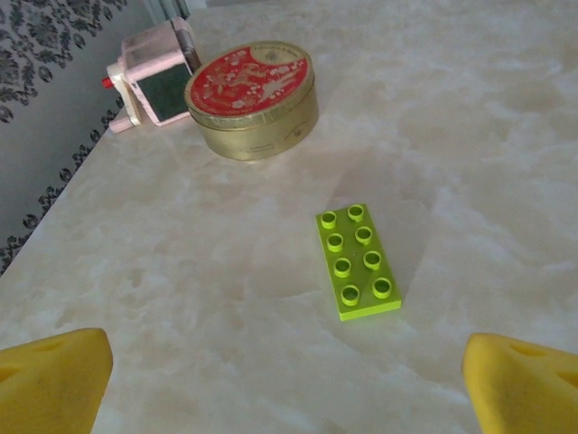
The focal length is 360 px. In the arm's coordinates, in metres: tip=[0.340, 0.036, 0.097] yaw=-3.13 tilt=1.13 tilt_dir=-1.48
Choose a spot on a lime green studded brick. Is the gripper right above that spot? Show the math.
Lime green studded brick: pixel (358, 260)
Going straight down, the gripper lands at: (316, 411)
Gap right in the picture: about 0.027 m
Gap up in the picture: about 0.070 m
Picture right, in the arm's axes = (cos(yaw), sin(yaw)) = (cos(-3.13), sin(-3.13)) = (-1.000, -0.012)
Picture up, in the arm's axes = (-sin(yaw), cos(yaw)) = (0.012, -1.000)
Move = gap right * picture right + gap up * picture up = 0.027 * (-1.000, -0.012) + 0.070 * (0.012, -1.000) = (-0.026, -0.070) m
Target = tip + move = (0.340, 0.036) + (-0.026, -0.070) = (0.314, -0.034) m
Distance to move = sqrt((-0.026)^2 + (-0.070)^2) = 0.075 m
Lined up (within 0.02 m)? 0.075 >= 0.02, so no
